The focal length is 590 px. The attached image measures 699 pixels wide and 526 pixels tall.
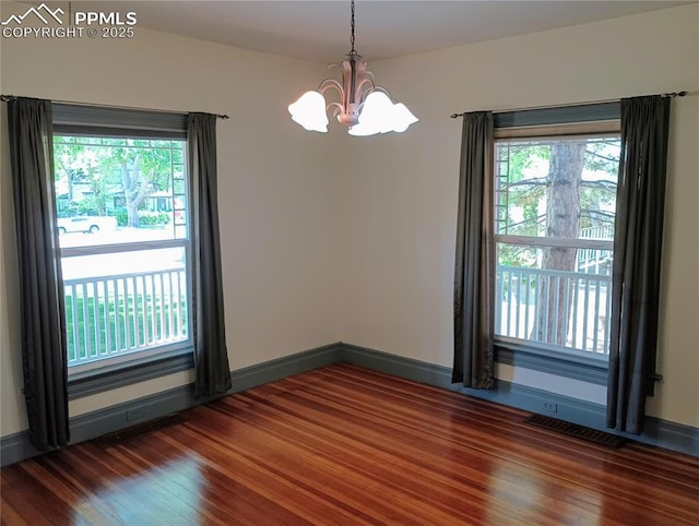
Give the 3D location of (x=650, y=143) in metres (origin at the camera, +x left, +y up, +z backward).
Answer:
(-1.84, 0.73, -3.58)

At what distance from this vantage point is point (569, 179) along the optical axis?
414 cm

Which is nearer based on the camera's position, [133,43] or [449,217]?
[133,43]

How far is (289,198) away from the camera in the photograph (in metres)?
5.14

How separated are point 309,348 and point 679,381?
3042 mm

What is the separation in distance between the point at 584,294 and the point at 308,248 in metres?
2.41

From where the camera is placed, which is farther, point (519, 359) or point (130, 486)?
point (519, 359)

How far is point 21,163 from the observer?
135 inches

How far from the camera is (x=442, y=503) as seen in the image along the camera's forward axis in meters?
3.17

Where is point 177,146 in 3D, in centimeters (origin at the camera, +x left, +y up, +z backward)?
(128, 87, -437)

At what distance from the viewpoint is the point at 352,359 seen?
5.66 metres

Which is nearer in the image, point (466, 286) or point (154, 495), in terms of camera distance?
point (154, 495)

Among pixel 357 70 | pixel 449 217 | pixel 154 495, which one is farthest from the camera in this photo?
pixel 449 217

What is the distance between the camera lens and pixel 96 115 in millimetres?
3840

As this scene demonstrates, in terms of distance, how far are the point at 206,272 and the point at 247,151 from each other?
107 cm

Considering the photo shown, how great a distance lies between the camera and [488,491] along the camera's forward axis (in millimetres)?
3305

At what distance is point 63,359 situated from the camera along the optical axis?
369 cm

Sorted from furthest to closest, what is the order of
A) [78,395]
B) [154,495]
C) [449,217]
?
[449,217], [78,395], [154,495]

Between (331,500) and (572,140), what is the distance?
2834 mm

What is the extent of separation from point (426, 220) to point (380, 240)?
541 mm

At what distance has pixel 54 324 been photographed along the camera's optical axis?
361cm

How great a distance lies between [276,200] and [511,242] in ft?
6.52

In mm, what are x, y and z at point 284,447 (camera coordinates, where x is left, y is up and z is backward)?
(429, -1221, -3861)
